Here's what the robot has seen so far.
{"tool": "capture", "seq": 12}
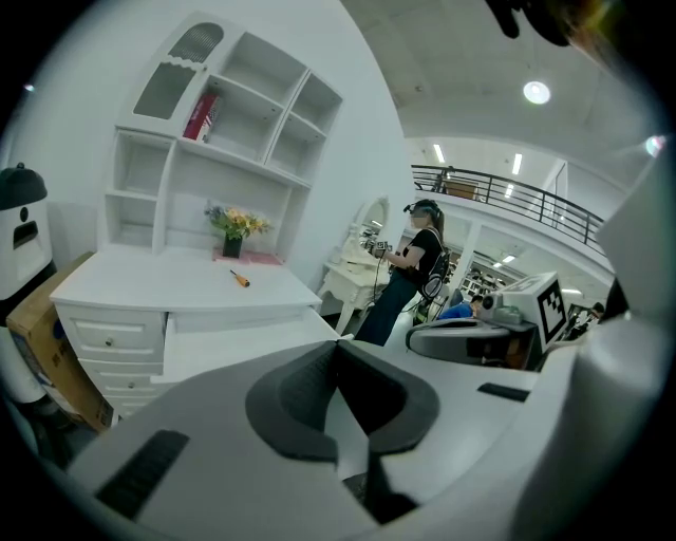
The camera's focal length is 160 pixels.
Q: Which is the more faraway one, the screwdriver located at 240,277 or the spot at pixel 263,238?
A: The spot at pixel 263,238 is further.
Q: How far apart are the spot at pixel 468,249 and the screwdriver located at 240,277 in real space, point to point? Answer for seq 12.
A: 4358 mm or so.
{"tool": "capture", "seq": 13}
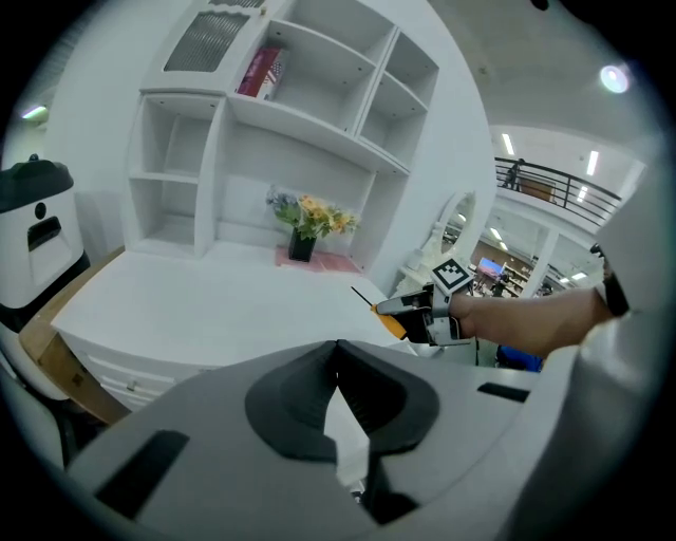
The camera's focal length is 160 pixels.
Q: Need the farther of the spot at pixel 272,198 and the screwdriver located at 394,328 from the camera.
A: The farther one is the spot at pixel 272,198.
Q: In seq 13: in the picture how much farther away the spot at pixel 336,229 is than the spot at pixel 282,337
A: Just about 208 mm.
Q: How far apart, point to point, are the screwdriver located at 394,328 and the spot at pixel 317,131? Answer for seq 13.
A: approx 633 mm
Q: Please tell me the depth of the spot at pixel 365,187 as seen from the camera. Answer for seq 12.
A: Roughly 1500 mm.
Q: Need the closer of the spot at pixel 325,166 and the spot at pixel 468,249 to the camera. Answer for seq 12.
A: The spot at pixel 325,166 is in front.
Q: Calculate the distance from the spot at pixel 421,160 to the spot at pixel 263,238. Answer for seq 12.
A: 5245 mm
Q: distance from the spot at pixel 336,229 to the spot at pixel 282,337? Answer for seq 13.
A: About 369 mm.
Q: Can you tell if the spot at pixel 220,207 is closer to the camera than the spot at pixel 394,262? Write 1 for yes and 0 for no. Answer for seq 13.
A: 1
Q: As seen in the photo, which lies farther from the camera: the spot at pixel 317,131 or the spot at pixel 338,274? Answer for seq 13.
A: The spot at pixel 338,274, by depth.
